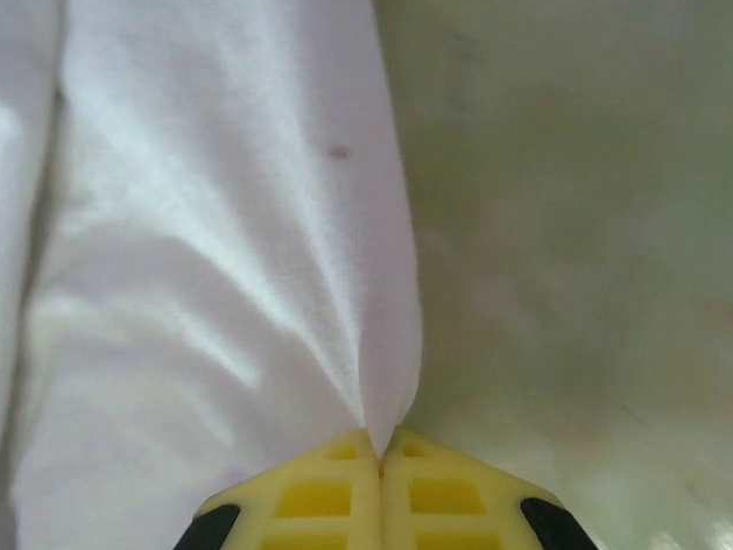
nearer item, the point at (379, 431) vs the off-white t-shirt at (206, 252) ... The point at (379, 431)
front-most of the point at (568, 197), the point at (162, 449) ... The point at (568, 197)
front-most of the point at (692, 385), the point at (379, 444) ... The point at (379, 444)
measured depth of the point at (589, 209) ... 10.8 centimeters
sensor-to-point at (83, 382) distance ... 14.2 centimeters
